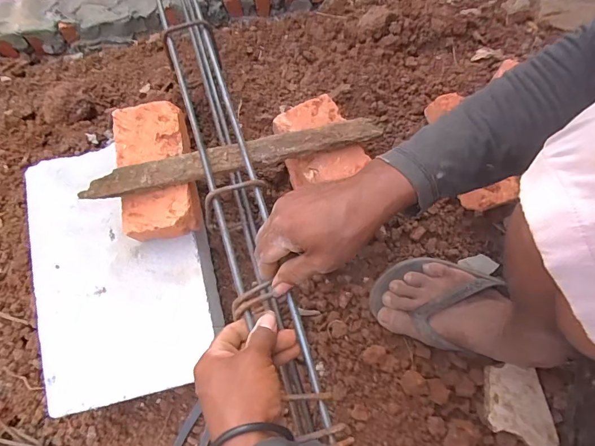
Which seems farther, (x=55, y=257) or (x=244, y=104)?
(x=244, y=104)

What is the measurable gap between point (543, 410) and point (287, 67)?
0.622 metres

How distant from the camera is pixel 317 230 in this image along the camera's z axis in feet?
1.048

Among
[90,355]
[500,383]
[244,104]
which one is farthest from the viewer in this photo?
[244,104]

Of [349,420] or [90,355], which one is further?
[349,420]

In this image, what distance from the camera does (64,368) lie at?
445mm

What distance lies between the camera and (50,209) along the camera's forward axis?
1.588ft

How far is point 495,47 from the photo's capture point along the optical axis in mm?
649

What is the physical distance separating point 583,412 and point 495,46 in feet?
1.804

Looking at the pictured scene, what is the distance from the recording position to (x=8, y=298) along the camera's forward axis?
541 millimetres

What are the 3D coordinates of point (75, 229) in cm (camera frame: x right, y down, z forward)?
(-26.7, 0.8, 47.8)

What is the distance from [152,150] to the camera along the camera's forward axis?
1.506 ft

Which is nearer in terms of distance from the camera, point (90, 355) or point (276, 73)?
point (90, 355)

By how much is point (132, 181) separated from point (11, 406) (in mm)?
364

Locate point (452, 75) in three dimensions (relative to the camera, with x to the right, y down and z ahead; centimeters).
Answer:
(23.4, -22.2, 60.2)

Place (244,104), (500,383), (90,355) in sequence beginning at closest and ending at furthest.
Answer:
(90,355)
(500,383)
(244,104)

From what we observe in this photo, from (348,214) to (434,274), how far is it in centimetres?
25.7

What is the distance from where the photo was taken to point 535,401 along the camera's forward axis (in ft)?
1.677

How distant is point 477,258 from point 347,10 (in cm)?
63.2

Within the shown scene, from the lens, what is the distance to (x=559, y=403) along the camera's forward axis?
1.694 feet

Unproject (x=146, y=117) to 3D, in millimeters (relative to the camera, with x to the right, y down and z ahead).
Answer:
(-177, -124, 470)

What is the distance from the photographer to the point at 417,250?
0.556 metres

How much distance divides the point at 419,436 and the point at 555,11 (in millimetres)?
820
